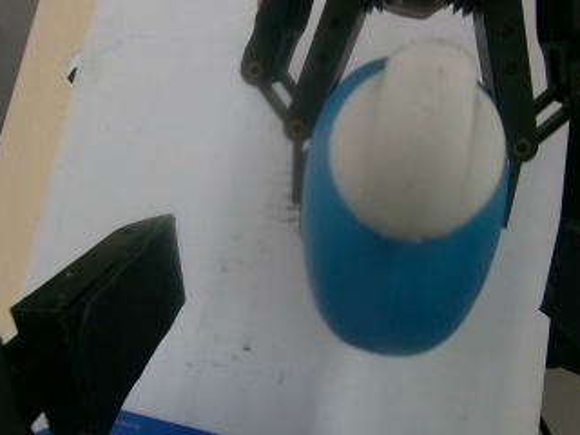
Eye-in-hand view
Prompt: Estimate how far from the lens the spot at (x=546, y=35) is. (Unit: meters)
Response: About 0.095 m.

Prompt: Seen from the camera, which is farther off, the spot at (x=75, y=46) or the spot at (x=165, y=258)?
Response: The spot at (x=75, y=46).

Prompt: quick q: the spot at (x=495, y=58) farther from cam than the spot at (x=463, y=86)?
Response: Yes.

